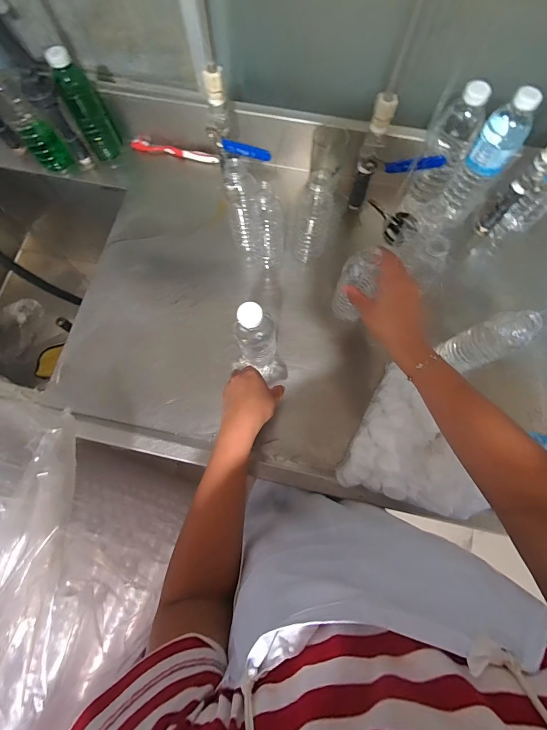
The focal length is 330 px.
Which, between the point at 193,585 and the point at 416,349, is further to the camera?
the point at 416,349

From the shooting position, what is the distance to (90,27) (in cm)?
63.7

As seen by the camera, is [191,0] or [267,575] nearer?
[267,575]

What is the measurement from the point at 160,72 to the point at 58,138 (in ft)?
0.841

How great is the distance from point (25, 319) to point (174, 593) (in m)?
0.965

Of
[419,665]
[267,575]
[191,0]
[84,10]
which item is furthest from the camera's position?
[84,10]

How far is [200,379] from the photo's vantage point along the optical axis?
0.586 metres

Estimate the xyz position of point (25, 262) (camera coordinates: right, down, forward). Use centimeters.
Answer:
(-77.8, -32.1, 103.1)

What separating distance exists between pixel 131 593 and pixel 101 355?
36.2 centimetres

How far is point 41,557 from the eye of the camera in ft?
1.113

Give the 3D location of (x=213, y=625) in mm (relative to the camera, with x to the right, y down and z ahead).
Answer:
(-63, 273, 345)

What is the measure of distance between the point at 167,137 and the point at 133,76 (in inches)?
7.32

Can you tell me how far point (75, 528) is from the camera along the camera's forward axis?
52.8 centimetres

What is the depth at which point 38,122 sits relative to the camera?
63.2 centimetres

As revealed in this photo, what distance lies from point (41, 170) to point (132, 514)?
0.758 metres

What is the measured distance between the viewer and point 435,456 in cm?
46.7

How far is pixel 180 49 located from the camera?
642 mm

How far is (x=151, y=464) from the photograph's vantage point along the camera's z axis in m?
1.002

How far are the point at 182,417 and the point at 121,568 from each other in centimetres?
23.2

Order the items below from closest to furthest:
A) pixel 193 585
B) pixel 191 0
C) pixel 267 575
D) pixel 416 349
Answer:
pixel 267 575, pixel 193 585, pixel 416 349, pixel 191 0

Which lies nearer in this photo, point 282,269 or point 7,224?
point 282,269

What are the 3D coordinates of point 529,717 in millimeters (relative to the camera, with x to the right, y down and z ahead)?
(132, 181, 169)

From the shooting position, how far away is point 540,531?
0.993ft
